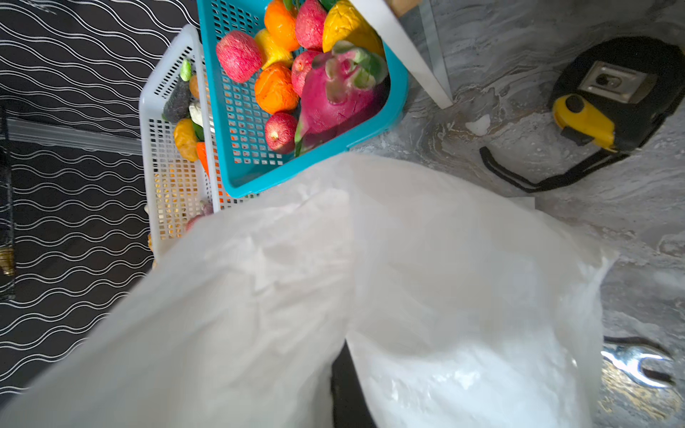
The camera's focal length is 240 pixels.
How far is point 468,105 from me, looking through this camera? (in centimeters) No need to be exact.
24 cm.
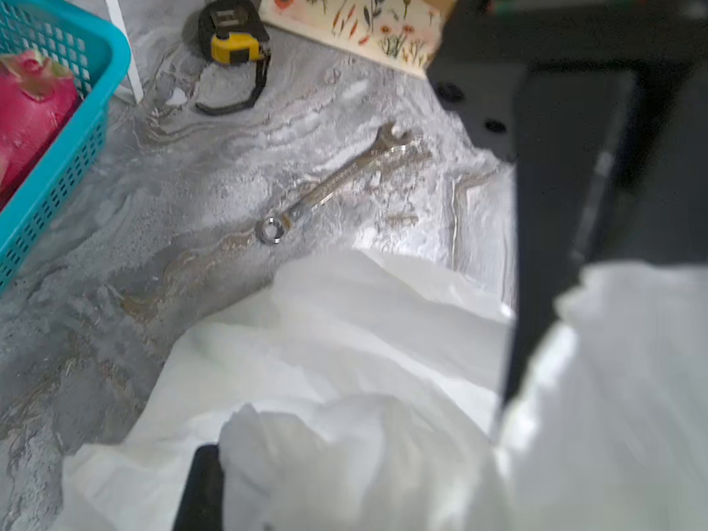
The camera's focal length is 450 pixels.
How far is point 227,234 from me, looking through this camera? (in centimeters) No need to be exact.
37 cm.
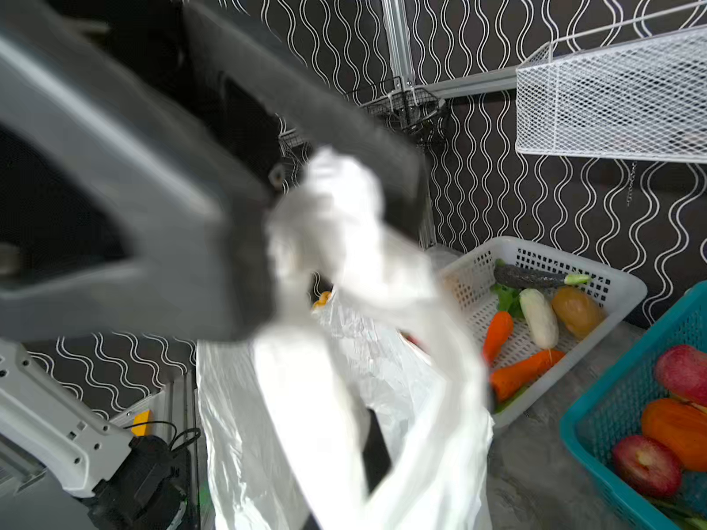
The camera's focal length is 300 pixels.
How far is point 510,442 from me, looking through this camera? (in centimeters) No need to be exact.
40 cm.
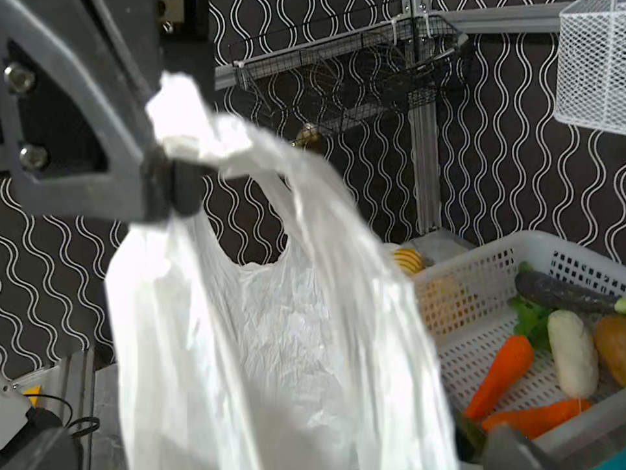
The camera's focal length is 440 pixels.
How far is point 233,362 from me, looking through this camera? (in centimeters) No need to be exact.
9 cm.
